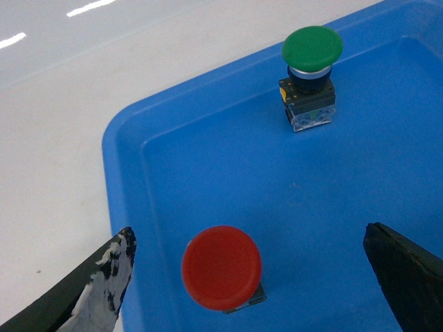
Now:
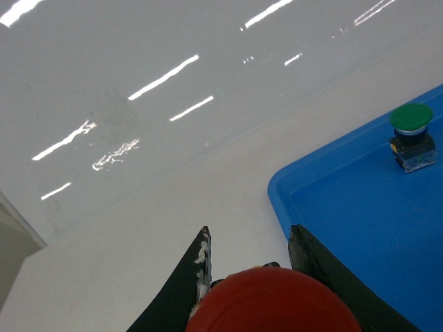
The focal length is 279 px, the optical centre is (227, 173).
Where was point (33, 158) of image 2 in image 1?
out of view
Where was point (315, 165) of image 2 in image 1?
[180, 105]
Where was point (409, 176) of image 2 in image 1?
[297, 136]
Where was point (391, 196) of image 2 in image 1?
[270, 162]
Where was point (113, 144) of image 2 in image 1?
out of view
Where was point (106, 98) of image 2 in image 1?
out of view
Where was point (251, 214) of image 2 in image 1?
[86, 167]
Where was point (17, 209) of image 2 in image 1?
out of view
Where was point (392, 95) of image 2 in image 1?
[301, 16]
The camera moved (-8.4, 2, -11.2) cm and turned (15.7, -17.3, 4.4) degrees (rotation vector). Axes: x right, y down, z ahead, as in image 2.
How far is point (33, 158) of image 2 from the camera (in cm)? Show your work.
Match in image 1: out of view, so can't triangulate
Depth ≈ 57.5 cm
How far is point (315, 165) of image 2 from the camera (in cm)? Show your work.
Match in image 1: (180, 105)
Lens distortion: small
Without the rotation = (180, 105) rotated by (-15.7, 17.3, -4.4) degrees = (263, 184)
Shift in x = 263 - 315 = -52 px
Pixels from centre = 263 - 227 = 36 px
Depth = (focal length * move right - pixels from centre * move ahead) / shift = (279 * (-8.4) - 36 * (-11.2)) / (-52) = (-2343.6 - (-403.2)) / (-52) = -1940.4 / (-52) = 37.3 cm
